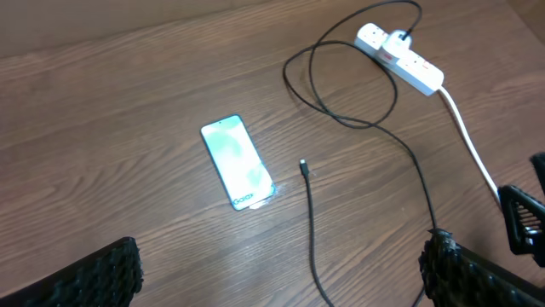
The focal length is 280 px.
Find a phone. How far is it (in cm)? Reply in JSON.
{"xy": [244, 176], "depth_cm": 46.4}
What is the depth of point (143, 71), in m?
0.51
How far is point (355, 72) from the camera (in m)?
0.59
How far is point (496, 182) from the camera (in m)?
0.56
